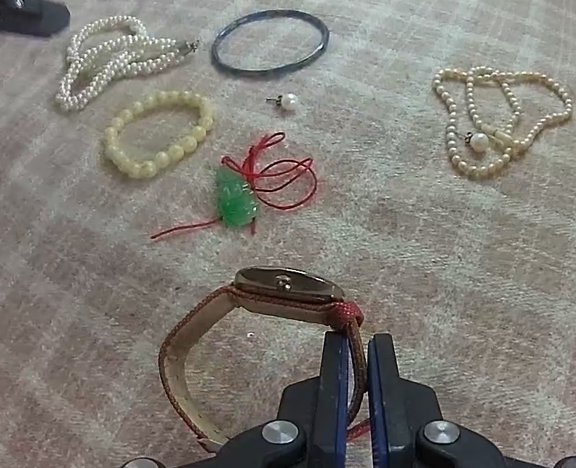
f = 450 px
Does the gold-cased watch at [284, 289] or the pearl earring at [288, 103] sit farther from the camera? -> pearl earring
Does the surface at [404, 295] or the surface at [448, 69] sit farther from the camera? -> surface at [448, 69]
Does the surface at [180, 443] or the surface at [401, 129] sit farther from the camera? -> surface at [401, 129]
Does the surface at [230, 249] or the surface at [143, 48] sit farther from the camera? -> surface at [143, 48]
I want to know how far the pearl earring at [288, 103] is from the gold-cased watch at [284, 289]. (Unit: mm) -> 123
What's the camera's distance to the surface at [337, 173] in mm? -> 193
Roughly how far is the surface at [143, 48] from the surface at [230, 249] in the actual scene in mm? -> 166
